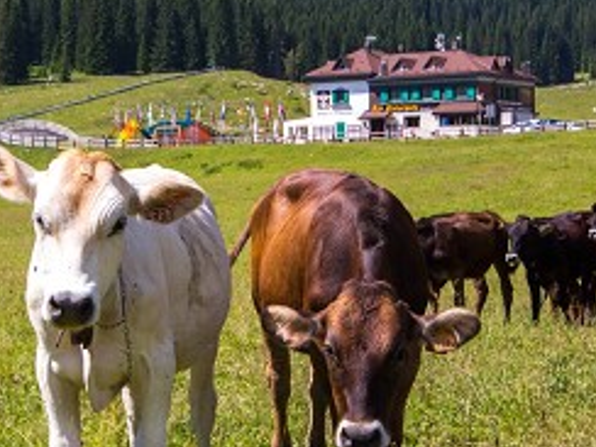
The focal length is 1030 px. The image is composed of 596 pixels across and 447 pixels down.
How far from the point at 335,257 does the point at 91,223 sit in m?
2.27

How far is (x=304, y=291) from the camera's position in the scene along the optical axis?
24.0 feet

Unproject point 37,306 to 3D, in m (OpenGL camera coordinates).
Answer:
(-1.38, -0.44, -5.37)

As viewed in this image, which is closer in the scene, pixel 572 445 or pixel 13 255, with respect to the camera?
pixel 572 445

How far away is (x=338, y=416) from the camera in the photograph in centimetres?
626

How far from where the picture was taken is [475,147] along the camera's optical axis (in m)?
54.9

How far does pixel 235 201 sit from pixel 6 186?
119 ft

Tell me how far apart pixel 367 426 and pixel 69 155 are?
2.12 m

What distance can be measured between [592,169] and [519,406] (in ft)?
119

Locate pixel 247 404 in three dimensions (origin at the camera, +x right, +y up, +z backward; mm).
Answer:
(-461, -1624, -9306)

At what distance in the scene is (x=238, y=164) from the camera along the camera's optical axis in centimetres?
5531

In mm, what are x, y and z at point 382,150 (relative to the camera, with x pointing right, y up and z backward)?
(4460, 3964, -56099)

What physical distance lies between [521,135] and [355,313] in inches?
2143

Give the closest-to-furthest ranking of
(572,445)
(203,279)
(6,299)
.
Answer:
1. (203,279)
2. (572,445)
3. (6,299)

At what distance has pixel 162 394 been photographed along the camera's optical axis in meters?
5.60

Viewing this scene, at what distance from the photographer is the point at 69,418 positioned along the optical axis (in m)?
5.60

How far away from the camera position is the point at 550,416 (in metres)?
9.20

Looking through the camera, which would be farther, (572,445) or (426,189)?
(426,189)

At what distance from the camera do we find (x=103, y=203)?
5.14 metres

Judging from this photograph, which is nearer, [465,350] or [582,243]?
[465,350]

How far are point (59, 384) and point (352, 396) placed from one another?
1591 mm

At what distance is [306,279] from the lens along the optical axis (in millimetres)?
7235

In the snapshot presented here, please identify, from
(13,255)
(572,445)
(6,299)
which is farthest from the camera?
(13,255)
